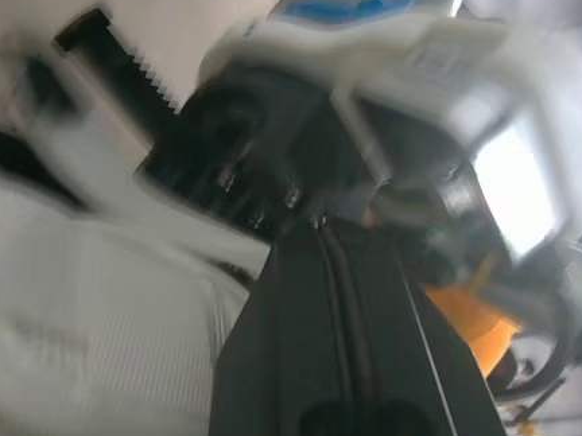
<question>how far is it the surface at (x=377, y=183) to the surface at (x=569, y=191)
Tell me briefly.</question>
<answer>Close to 3.9 centimeters.</answer>
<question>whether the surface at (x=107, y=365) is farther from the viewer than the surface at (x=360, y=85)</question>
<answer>no</answer>
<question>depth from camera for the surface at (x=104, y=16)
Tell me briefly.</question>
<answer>It's 13.3 centimeters away.</answer>
